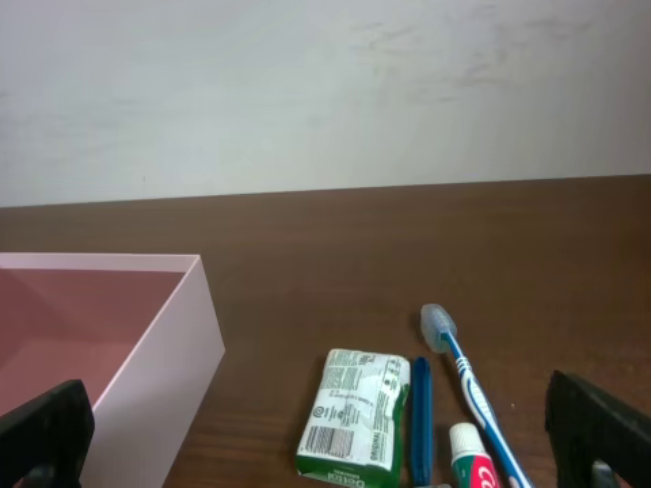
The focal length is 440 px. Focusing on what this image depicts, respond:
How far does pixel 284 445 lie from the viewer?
0.277 metres

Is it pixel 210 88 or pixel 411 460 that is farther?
pixel 210 88

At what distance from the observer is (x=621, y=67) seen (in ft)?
1.729

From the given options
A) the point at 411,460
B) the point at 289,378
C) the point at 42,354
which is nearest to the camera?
the point at 411,460

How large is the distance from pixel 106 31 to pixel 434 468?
0.597m

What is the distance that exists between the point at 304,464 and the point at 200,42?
19.65 inches

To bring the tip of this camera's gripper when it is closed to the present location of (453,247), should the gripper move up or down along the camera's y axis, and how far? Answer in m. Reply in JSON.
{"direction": "up", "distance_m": 0.031}

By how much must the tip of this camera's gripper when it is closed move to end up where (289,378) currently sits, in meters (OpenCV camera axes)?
(-0.022, 0.066, 0.231)

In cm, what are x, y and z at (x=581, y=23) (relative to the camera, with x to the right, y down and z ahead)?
(28.7, -24.8, 50.6)

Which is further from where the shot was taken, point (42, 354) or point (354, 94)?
point (354, 94)

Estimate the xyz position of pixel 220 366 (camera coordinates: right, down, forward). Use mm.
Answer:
(-83, 97, 343)

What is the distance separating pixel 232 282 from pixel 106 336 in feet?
0.416

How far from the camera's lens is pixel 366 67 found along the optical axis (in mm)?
544

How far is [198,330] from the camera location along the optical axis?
308 mm

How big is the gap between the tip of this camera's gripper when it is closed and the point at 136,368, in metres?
0.167

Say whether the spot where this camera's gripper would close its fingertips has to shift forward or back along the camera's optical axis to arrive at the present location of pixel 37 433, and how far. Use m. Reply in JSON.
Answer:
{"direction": "back", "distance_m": 0.026}

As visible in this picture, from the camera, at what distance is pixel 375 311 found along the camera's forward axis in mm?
388

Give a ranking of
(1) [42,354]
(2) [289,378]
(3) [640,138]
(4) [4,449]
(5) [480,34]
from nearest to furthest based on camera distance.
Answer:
1. (4) [4,449]
2. (2) [289,378]
3. (1) [42,354]
4. (5) [480,34]
5. (3) [640,138]

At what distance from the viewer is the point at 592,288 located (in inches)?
15.41

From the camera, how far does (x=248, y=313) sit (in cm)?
39.7

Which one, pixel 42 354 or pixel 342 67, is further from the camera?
pixel 342 67

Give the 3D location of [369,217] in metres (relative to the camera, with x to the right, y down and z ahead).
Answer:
(0.053, -0.032, 0.544)

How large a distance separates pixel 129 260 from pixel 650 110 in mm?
610

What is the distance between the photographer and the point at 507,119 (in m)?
0.566

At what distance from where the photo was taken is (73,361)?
359 mm

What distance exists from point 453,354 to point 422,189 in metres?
0.333

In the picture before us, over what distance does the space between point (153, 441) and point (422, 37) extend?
1.636 ft
